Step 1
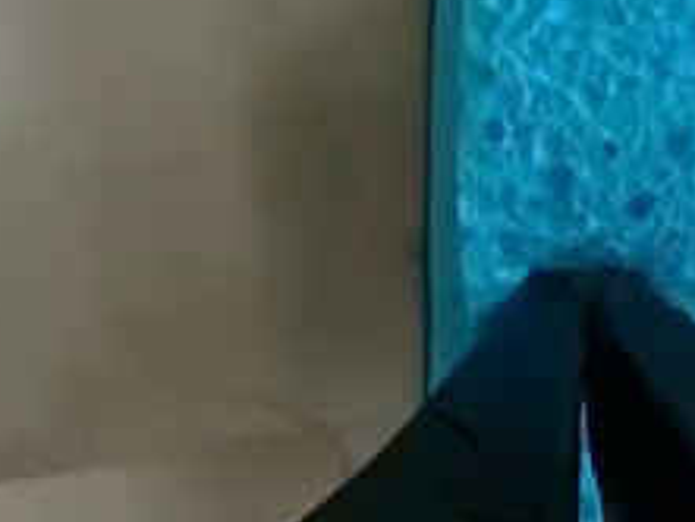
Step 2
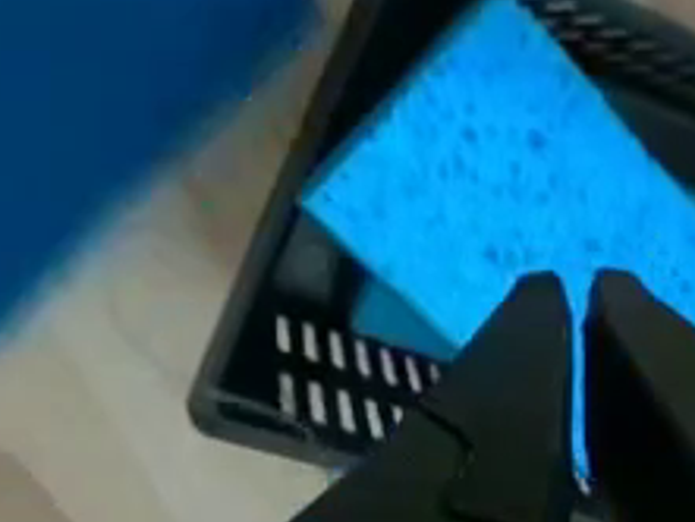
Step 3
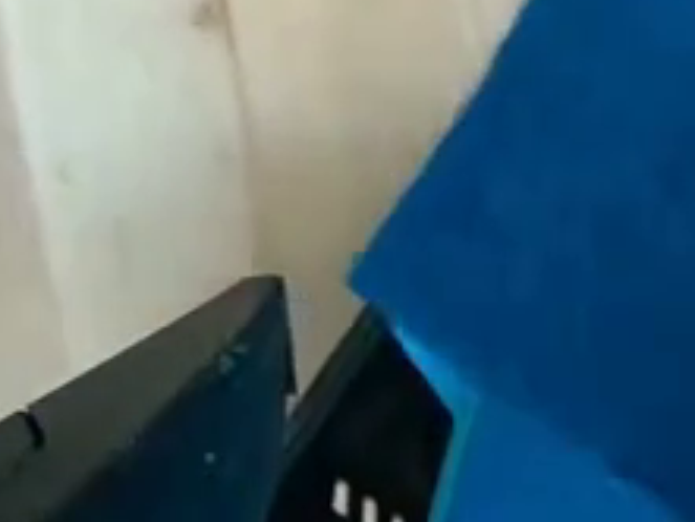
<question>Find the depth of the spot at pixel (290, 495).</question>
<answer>Estimated at 18.6 centimeters.</answer>
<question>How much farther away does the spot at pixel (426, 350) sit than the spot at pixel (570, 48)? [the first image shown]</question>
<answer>Something like 2.2 centimeters.</answer>
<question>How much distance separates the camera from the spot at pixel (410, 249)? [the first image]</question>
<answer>About 12.1 centimeters.</answer>
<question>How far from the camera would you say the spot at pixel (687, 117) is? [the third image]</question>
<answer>I'd estimate 10.3 centimeters.</answer>
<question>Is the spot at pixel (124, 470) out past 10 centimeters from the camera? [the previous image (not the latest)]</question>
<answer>Yes.</answer>
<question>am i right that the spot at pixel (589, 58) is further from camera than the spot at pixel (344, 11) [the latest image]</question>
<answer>No.</answer>
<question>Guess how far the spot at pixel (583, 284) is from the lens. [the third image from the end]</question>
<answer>Depth: 10.3 centimeters.</answer>
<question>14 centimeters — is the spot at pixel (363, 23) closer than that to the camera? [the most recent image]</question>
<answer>No.</answer>
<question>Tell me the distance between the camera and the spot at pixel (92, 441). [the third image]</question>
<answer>It's about 7.5 centimeters away.</answer>
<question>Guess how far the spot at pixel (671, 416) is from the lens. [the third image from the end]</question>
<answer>The camera is 7.3 centimeters from the spot at pixel (671, 416).</answer>
